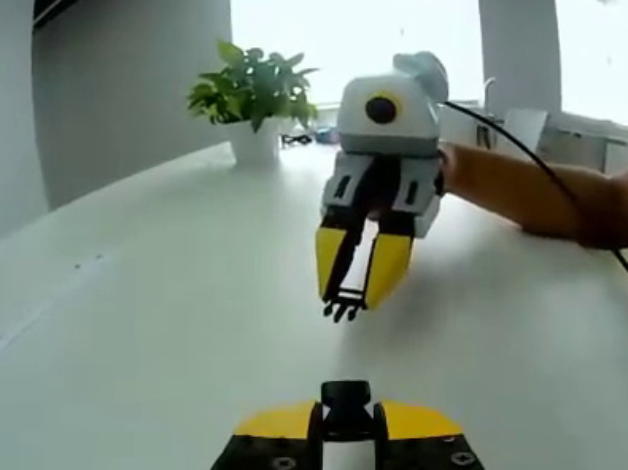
Q1. Could you estimate how far point (x=263, y=342) is from the camera? I need it in millimeters. Answer in a sentence.
A1. I'd estimate 224 mm.

Q2. Find the green potted plant. Give the pixel, then the depth in millimeters.
A2. (x=255, y=89), 816 mm

Q3. Let me know the depth of the round white table @ (x=102, y=372). I need it in millimeters. Answer in a sentence.
A3. I'd say 195 mm.

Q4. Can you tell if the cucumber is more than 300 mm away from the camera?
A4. No cucumber in view, so I can't say.

Q5. Looking from the camera, how much further away is the bare forearm @ (x=557, y=194) than point (x=126, y=335)? I need it in millimeters. Tell me briefly.
A5. Just about 57 mm.

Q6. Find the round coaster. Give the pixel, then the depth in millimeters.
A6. No round coaster in view, so I can't say.

Q7. Let me know the depth of point (x=563, y=234). I need it in millimeters. Tell me briefly.
A7. Around 312 mm.

